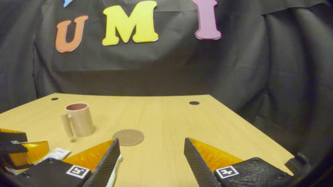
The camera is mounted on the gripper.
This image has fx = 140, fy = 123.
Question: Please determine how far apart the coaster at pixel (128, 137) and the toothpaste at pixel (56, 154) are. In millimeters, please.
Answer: I get 215 mm.

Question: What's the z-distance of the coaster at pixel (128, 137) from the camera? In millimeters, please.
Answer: 344 mm.

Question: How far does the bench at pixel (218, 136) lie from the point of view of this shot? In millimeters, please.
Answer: 346 mm from the camera.

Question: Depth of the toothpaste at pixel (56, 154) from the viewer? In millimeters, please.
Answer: Maybe 201 mm.

